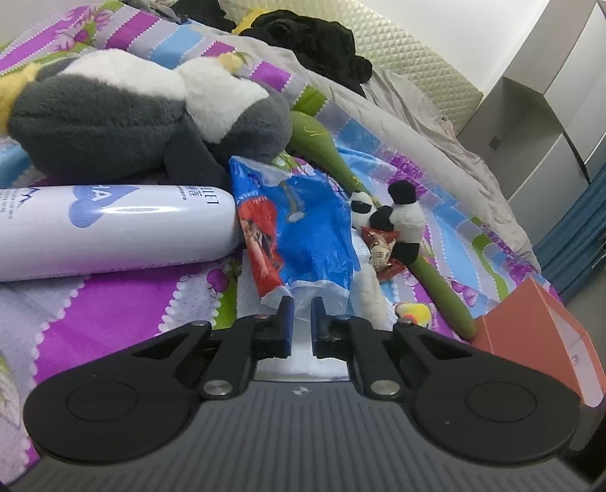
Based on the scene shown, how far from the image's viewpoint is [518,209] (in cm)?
164.0

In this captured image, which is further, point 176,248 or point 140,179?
point 140,179

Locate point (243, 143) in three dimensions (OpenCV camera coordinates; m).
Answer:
(-0.055, -0.088, 0.250)

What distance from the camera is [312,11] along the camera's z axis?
4.288ft

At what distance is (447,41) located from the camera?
4.568 feet

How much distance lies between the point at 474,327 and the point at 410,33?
1.88 metres

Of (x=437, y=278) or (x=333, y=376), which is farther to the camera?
(x=437, y=278)

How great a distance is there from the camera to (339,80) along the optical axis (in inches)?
29.43

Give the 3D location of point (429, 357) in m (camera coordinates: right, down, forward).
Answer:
(0.035, 0.033, 0.068)

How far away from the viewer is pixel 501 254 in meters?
0.59

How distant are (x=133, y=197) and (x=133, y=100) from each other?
78 millimetres

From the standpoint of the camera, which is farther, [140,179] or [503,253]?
[503,253]

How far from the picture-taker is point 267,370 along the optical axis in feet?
0.54

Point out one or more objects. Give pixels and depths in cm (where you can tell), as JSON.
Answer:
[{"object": "blue plastic bag", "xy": [303, 228]}, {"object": "white bottle", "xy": [110, 228], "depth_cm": 14.4}]

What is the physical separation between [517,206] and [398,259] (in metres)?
1.96

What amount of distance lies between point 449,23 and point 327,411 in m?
2.18

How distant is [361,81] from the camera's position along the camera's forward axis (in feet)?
2.84

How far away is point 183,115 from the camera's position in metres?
0.22
